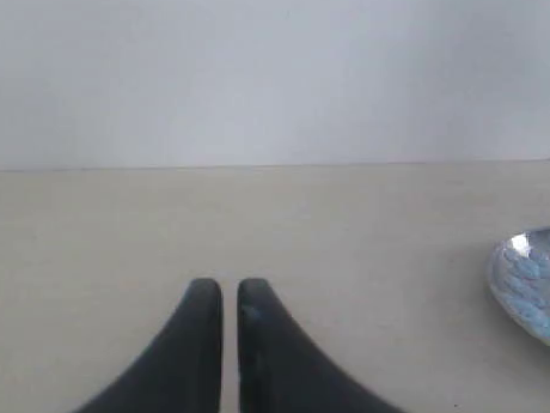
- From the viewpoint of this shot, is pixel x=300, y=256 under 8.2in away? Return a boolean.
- False
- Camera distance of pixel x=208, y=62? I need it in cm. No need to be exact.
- 62cm.
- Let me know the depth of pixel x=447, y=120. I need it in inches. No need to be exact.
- 26in.
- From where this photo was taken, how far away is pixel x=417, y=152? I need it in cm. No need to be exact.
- 68cm.
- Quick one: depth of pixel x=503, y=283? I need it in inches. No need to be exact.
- 18in.
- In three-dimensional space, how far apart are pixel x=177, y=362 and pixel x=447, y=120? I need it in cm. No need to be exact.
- 63cm.
